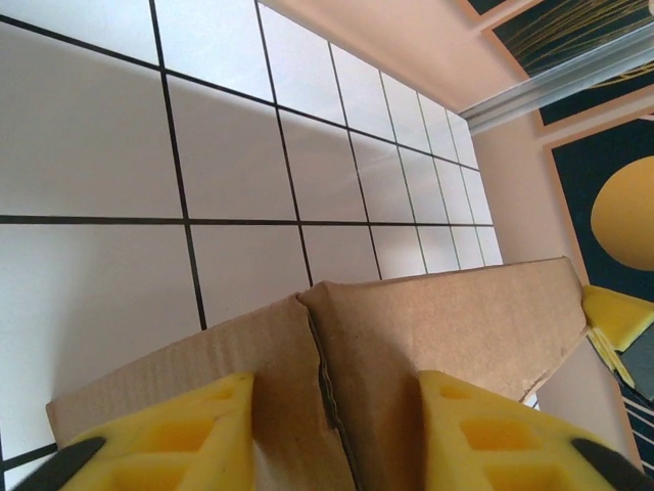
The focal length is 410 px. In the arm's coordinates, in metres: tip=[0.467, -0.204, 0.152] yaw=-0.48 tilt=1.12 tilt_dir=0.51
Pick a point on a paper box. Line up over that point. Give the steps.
Paper box: at (450, 317)
Where the gripper would land: (331, 395)
Offset right in the image ≈ 0.033 m
Offset up in the image ≈ 0.022 m
Image right, in the arm's axes = (cos(yaw), sin(yaw)) = (cos(-0.48), sin(-0.48)) = (0.887, -0.462)
Image up, in the arm's axes = (-sin(yaw), cos(yaw)) = (0.462, 0.887)
Move = offset right × image right + offset up × image up = 0.033 × (0.887, -0.462) + 0.022 × (0.462, 0.887) = (0.039, 0.004) m
Goal = tip + move = (0.467, -0.204) + (0.039, 0.004) = (0.506, -0.200) m
Length of the move = √(0.039² + 0.004²) = 0.039 m
Lined up before the move (within 0.02 m)? 0.039 ≥ 0.02, so no
